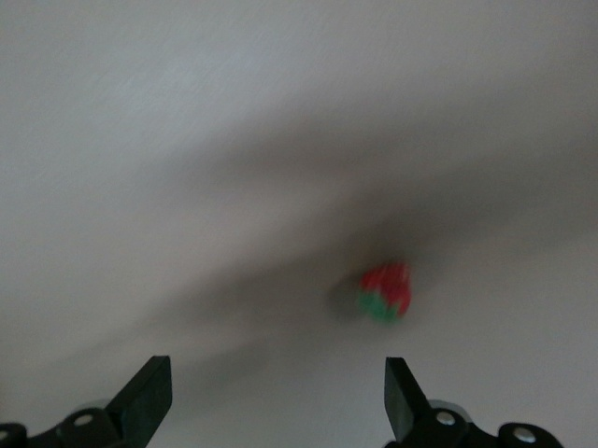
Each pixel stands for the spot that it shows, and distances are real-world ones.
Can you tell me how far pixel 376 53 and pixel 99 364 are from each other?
9.47 inches

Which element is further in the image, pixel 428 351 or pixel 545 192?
pixel 428 351

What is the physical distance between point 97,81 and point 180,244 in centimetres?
9.1

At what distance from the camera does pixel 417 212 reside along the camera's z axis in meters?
0.209

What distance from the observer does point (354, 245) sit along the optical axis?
0.212 metres

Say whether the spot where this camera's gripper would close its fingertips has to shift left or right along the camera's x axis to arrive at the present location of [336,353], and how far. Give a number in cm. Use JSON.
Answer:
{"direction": "right", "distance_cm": 3.3}

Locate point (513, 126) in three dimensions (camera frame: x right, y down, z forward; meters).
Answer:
(0.117, -0.056, 0.198)

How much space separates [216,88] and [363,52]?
76 millimetres

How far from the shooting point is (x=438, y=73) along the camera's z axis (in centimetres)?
18.6

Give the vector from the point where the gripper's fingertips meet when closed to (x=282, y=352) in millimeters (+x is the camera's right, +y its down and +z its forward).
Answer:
(-2, 17, 67)

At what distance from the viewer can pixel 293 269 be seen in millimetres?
213

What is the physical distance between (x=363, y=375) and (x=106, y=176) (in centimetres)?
19.8

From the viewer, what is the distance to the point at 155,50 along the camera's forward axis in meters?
0.172

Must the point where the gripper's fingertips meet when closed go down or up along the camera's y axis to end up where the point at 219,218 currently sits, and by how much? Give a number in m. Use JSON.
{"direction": "up", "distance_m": 0.067}

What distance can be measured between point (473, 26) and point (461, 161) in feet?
0.221

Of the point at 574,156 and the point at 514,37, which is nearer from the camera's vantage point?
the point at 514,37

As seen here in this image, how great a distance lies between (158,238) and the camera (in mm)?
201

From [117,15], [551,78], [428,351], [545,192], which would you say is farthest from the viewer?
[428,351]

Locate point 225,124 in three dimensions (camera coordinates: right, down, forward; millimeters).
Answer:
(-39, -53, 185)

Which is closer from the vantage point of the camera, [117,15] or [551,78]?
[117,15]

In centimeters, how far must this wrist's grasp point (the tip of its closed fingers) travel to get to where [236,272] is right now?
6.5

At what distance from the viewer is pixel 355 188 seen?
20.2 centimetres

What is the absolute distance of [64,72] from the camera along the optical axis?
17.2 cm

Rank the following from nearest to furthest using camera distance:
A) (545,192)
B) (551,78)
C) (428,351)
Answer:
(551,78) → (545,192) → (428,351)

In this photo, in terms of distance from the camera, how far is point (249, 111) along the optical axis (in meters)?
0.184

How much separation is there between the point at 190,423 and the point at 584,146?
299 millimetres

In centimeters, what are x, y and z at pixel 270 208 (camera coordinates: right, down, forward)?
(-1.7, -1.1, 20.1)
